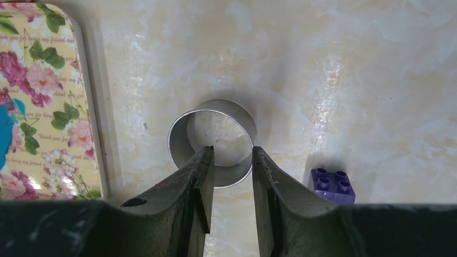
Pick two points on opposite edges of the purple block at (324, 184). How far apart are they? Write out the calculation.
Real size ≈ 3.3 cm
Edge pixels: (309, 182), (352, 189)
Size in pixels = sqrt((352 - 309)^2 + (189 - 182)^2) = 44 px
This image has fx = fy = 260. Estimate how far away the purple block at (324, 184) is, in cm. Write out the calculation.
Distance from the camera = focal length * real size / size in pixels = 260 * 3.3 / 44 = 19.5 cm
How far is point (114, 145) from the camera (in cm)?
26.2
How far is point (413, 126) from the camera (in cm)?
20.3
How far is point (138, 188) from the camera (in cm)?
27.3
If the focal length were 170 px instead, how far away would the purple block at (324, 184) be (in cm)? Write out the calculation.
Distance from the camera = focal length * real size / size in pixels = 170 * 3.3 / 44 = 12.8 cm
